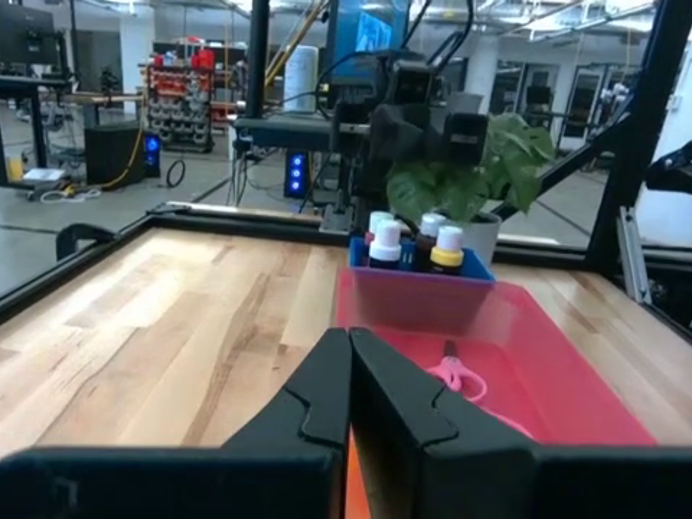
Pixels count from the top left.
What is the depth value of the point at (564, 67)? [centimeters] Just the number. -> 434.3
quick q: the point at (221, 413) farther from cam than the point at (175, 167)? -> No
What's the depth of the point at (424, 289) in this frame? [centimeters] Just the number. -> 49.7
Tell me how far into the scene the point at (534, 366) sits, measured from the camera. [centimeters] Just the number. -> 43.7
